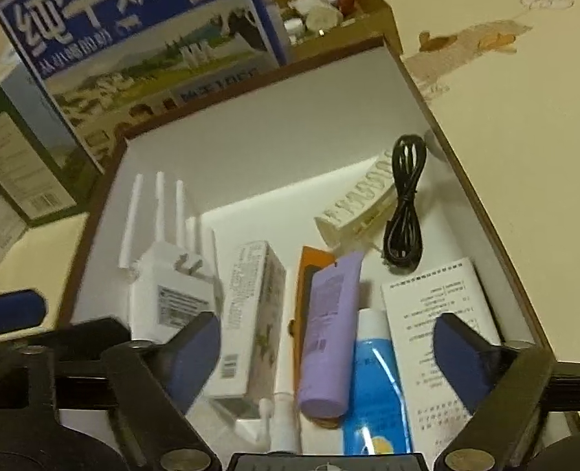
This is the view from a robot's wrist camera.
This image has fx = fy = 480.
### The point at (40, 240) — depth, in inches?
23

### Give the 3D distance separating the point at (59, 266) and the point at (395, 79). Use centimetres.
42

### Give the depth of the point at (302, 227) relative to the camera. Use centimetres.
42

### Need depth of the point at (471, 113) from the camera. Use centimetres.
45

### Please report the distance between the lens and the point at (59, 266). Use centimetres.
53

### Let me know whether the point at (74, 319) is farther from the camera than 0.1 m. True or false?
true

